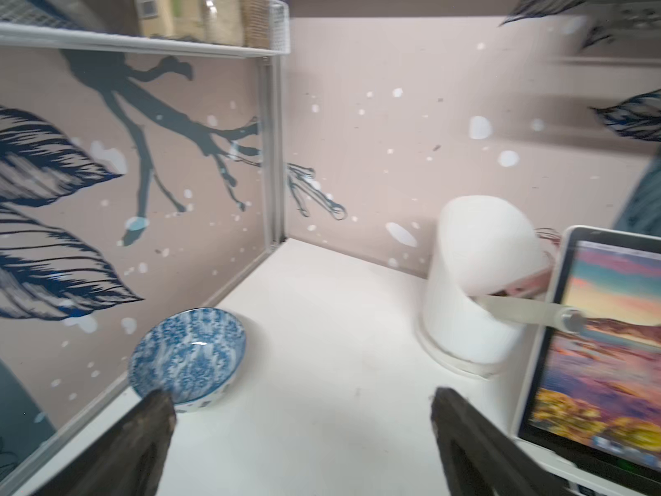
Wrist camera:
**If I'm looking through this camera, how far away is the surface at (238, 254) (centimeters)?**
55.0 cm

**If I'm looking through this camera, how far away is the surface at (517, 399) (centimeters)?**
34.3 cm

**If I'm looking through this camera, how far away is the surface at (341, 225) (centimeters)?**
59.3 cm

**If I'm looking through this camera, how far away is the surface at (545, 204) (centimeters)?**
44.9 cm

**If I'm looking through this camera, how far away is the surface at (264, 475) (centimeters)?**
25.3 cm

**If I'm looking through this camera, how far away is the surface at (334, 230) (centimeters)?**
60.4 cm

